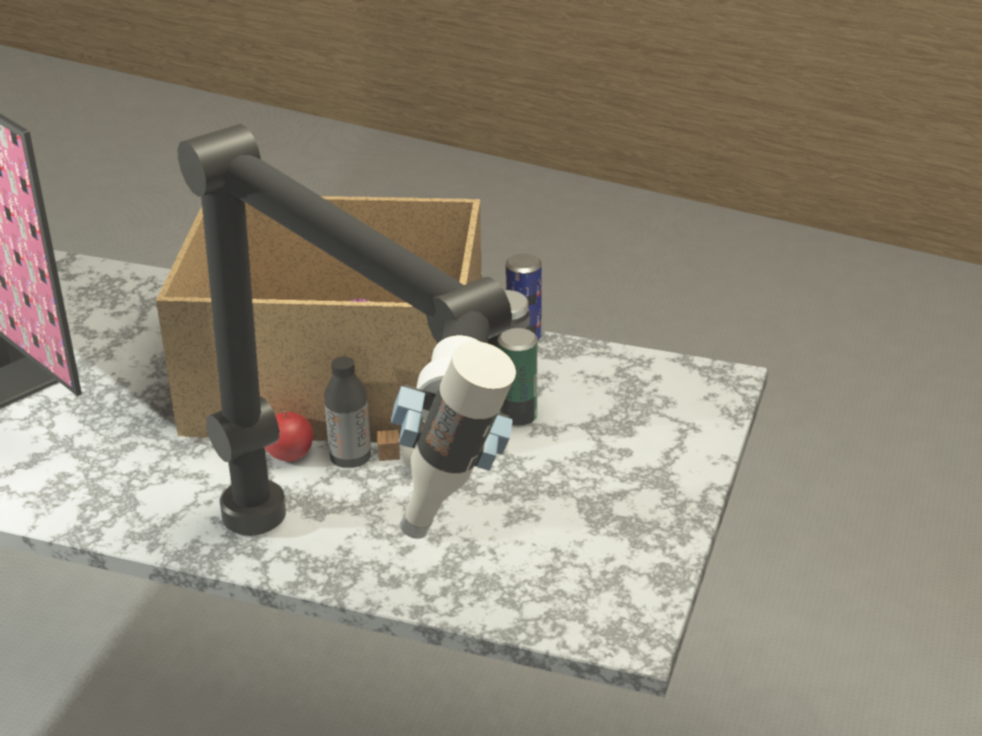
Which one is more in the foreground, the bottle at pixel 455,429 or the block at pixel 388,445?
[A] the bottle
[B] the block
[A]
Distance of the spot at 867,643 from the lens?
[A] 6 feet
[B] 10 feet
[B]
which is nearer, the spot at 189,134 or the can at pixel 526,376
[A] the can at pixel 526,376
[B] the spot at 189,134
[A]
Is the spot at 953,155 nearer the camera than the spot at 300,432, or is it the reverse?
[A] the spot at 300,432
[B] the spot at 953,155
[A]
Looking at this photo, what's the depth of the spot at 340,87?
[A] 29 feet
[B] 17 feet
[B]
